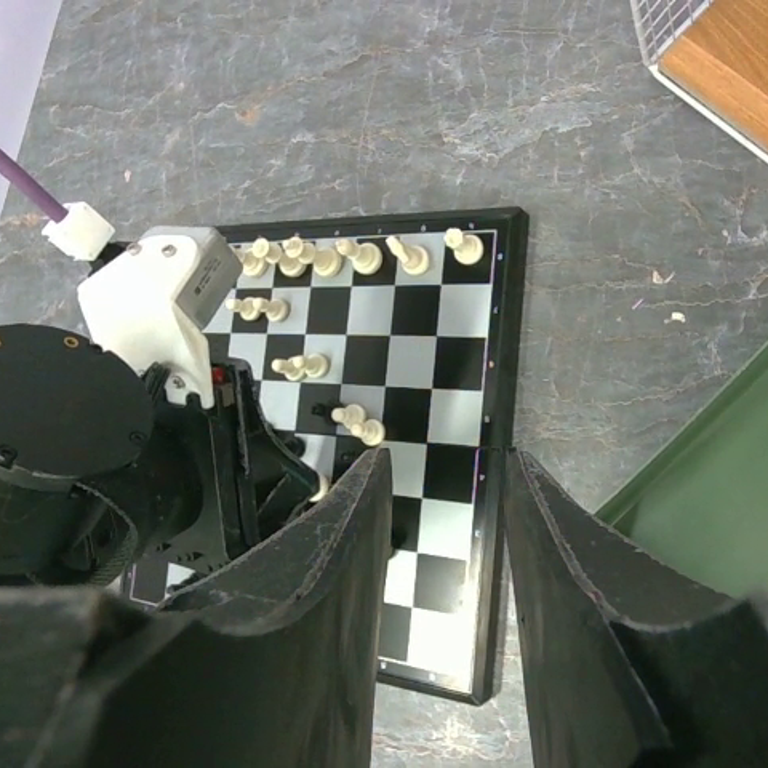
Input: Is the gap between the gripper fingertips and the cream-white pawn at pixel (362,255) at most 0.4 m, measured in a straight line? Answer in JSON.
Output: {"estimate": true}
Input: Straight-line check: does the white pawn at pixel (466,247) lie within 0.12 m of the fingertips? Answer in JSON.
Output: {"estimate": false}
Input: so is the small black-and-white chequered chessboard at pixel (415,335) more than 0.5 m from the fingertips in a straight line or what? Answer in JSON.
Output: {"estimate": false}
